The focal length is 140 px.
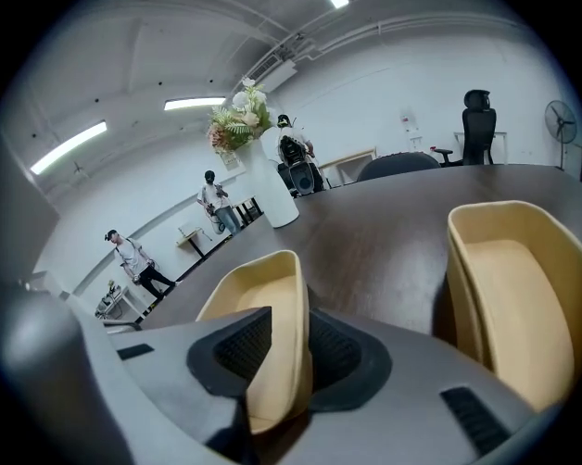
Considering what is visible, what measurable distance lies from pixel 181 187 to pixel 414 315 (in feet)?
12.159

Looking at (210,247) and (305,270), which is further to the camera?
(210,247)

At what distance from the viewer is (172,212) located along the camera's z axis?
8.140 ft

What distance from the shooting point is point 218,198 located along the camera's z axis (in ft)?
7.502

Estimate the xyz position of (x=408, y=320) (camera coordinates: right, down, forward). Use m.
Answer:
(0.091, 0.068, 0.078)

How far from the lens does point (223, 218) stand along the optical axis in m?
2.317

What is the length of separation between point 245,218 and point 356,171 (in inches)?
105.10

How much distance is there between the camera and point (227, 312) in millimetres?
138

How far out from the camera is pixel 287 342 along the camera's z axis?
0.338 feet

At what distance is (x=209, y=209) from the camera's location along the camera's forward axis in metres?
2.268

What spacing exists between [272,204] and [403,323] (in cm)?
34.4

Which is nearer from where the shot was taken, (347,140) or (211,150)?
(347,140)

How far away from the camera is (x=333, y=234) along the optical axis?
236 millimetres

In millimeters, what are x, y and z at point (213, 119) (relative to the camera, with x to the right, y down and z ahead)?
(-159, -233, 225)

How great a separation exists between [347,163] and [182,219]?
3.734 metres

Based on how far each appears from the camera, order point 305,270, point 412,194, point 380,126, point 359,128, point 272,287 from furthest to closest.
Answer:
point 359,128 > point 380,126 > point 412,194 > point 305,270 > point 272,287

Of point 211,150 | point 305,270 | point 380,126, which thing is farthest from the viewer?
point 211,150

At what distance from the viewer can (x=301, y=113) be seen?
8.280 ft

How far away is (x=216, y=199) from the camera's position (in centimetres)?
227.3

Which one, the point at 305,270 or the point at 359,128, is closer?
the point at 305,270

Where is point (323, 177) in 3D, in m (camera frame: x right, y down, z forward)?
(0.576, -0.976, 2.356)

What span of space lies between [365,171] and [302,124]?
2891 mm

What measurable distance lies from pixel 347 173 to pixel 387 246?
3157 mm
